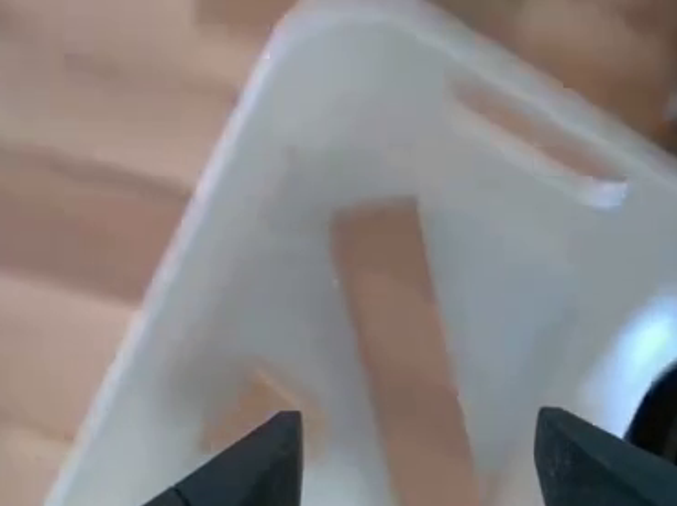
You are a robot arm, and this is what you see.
gripper axis vs the tan bar at pixel (402,367): inside 4.7cm?

Yep.

Depth to the tan bar at pixel (402,367), please. Give it in cm. Number only.

22.3

